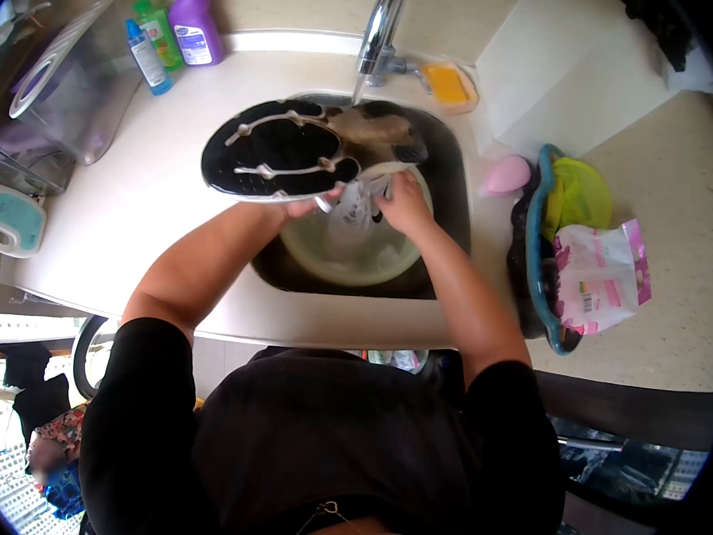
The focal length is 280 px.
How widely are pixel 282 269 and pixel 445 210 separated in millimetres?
358

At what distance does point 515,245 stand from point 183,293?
1.695 ft

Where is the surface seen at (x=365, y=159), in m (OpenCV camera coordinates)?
(0.010, -0.109, 0.264)

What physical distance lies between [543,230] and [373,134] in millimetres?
380

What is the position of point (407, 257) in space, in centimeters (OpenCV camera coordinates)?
(10.5, -2.0, 55.8)

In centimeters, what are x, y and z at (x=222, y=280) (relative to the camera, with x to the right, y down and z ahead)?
(-15.1, 1.6, 28.4)

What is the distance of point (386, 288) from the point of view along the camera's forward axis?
60.7 centimetres

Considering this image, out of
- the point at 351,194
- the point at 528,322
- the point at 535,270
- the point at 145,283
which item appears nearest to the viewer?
the point at 145,283

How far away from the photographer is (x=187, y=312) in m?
0.254

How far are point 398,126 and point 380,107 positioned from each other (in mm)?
34

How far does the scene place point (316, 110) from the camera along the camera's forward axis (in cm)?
24.7

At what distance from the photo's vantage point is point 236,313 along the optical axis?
1.208 ft

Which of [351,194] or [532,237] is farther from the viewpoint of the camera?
[351,194]

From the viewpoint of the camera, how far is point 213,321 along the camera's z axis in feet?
1.178

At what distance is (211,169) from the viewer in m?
0.212

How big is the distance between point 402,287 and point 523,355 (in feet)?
1.161

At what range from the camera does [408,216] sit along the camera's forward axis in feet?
1.270

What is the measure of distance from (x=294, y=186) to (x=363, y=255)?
13.21 inches

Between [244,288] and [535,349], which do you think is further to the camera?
[535,349]

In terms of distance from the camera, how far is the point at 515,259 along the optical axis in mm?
437

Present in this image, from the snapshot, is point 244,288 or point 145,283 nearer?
point 145,283

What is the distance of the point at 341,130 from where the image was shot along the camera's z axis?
0.258 metres

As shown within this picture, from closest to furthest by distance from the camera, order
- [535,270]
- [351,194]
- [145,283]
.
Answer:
[145,283]
[535,270]
[351,194]
